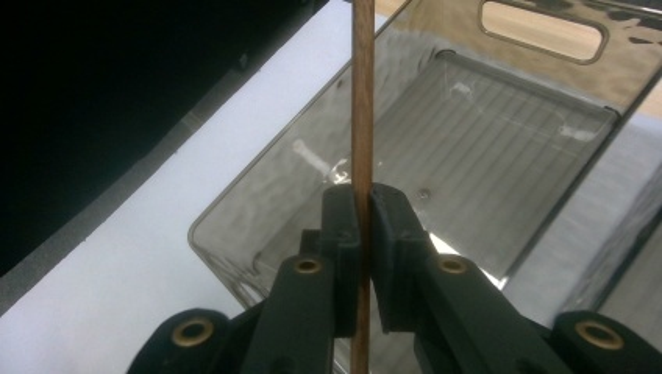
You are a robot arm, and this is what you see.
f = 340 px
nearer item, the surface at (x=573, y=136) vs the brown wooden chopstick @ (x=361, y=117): the brown wooden chopstick @ (x=361, y=117)
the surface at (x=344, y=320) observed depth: 0.074 meters
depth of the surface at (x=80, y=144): 1.028 meters
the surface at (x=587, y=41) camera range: 0.218 meters
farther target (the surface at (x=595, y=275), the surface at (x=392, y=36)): the surface at (x=392, y=36)
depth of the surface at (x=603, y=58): 0.220 meters
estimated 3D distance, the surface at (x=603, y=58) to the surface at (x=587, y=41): 0.016 meters
